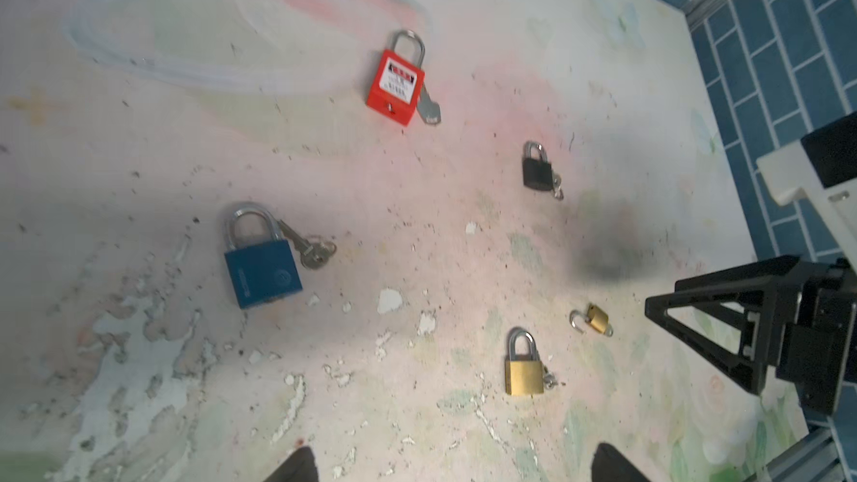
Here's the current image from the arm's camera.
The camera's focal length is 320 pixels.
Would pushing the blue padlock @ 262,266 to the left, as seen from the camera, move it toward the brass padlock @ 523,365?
no

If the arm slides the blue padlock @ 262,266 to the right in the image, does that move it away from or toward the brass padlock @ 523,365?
toward

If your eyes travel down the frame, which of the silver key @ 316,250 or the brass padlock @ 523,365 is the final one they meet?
the brass padlock

